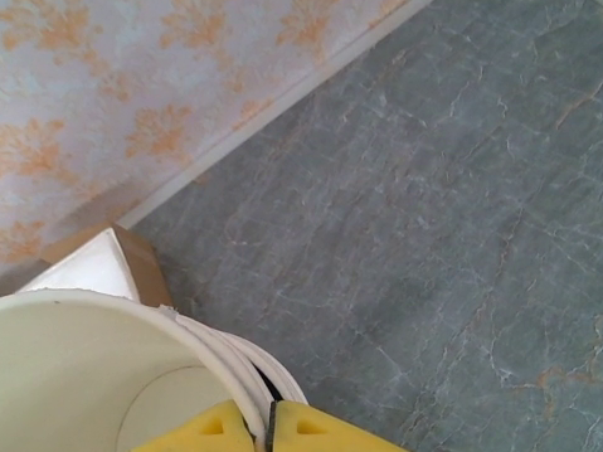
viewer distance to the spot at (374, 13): 41.3 cm
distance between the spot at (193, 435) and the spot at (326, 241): 27.9 cm
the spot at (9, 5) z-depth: 24.4 cm
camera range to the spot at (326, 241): 35.1 cm
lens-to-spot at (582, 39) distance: 36.2 cm
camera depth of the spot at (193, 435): 7.5 cm
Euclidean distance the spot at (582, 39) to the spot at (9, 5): 36.7 cm
